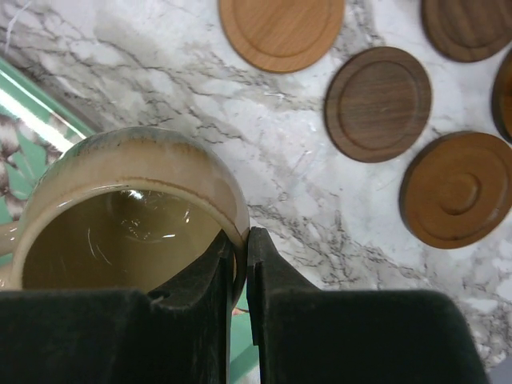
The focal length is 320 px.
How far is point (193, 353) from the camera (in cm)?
5.2
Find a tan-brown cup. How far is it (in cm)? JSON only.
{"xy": [134, 203], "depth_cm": 17.3}
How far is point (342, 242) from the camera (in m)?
0.292
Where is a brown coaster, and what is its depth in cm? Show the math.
Position in the image: (378, 100)
Endpoints: (351, 157), (404, 51)
Size in pixels = sqrt((404 - 351)^2 + (157 - 51)^2) = 119 px
True size ≈ 9.0 cm
Depth = focal length * true size / size in pixels = 320 * 9.0 / 119 = 24.2 cm
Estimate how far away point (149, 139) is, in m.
0.122
